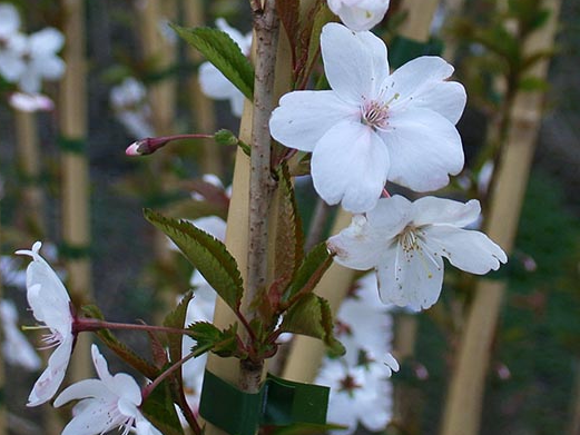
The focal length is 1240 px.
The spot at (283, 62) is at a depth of 0.272 m.
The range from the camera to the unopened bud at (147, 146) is 0.268 m.
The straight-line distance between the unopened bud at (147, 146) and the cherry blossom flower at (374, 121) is 0.051 m.
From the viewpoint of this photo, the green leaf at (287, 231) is 0.272 m away.
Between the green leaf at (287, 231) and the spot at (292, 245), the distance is 0.003 m.
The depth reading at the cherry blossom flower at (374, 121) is 0.249 m.
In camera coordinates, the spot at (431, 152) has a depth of 0.242 m.
